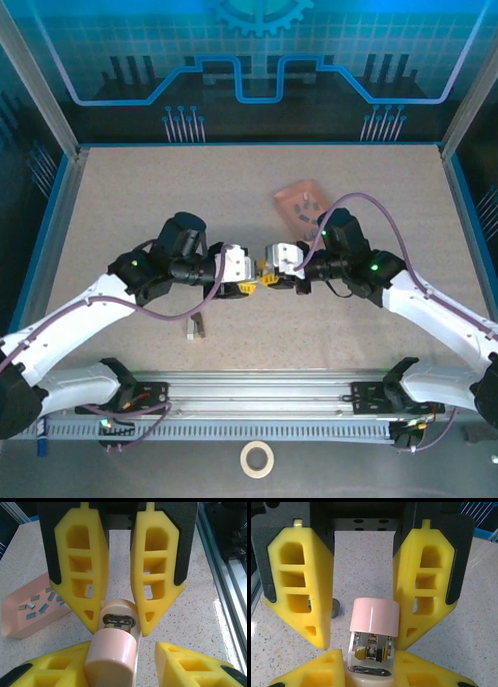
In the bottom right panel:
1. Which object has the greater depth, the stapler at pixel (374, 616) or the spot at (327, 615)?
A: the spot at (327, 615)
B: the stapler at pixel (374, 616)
A
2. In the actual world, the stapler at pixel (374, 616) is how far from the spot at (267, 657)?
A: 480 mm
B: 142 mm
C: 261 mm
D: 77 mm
C
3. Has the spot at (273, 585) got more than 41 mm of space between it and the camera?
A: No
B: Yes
B
